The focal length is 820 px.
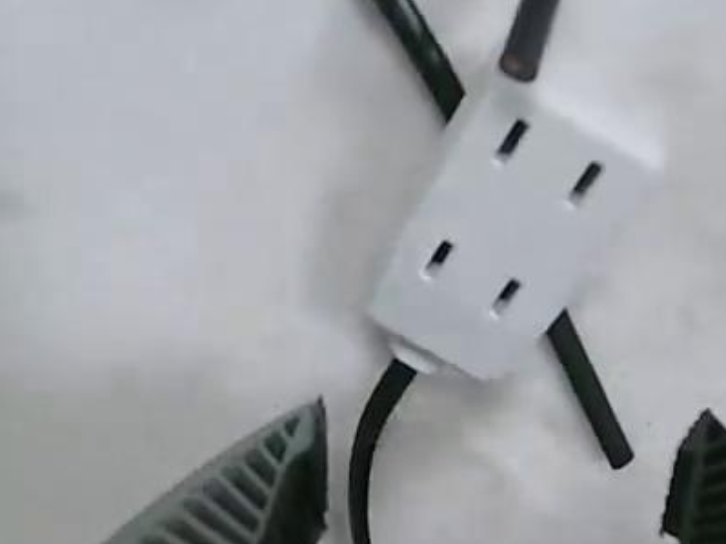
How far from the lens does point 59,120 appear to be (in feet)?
0.48

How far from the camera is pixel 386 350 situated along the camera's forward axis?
6.10 inches

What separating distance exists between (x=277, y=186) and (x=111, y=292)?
0.127 ft

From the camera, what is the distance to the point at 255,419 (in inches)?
6.40

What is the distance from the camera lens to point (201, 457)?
0.548ft

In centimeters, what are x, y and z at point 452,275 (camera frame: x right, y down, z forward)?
(1.4, 0.1, 13.3)

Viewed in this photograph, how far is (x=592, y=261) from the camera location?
0.13 m

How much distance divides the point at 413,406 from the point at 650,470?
47 millimetres

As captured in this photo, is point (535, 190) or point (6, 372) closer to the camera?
point (535, 190)

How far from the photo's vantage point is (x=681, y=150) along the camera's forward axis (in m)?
0.14

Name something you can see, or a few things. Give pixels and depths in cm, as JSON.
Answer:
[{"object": "white socket", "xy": [519, 230], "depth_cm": 12.8}]

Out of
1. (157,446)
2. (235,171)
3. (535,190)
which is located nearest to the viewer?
(535,190)

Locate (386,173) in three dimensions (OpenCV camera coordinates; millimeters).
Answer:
(4, -17, 143)

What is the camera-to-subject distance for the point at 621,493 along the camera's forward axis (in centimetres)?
16.1

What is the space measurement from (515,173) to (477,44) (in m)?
0.03

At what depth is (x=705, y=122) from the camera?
136mm

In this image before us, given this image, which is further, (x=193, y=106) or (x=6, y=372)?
(x=6, y=372)

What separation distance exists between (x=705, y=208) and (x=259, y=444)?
0.279 ft
